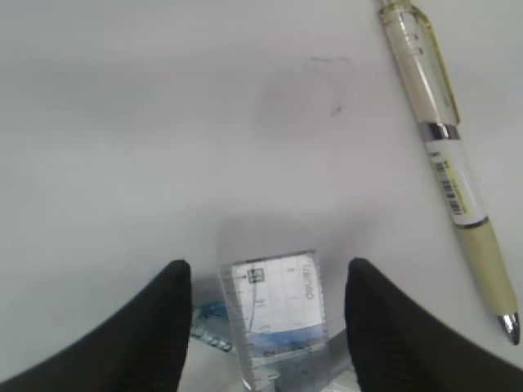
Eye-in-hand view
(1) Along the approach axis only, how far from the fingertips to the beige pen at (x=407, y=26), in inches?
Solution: About 1.8 inches.
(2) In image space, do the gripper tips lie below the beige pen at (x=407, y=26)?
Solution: Yes.
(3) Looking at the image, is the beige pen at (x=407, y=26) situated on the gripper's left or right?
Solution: Right.
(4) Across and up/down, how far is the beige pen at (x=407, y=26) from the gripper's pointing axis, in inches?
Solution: Right by 1.8 inches, up by 2.9 inches.
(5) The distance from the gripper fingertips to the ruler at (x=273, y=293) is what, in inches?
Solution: About 0.1 inches.
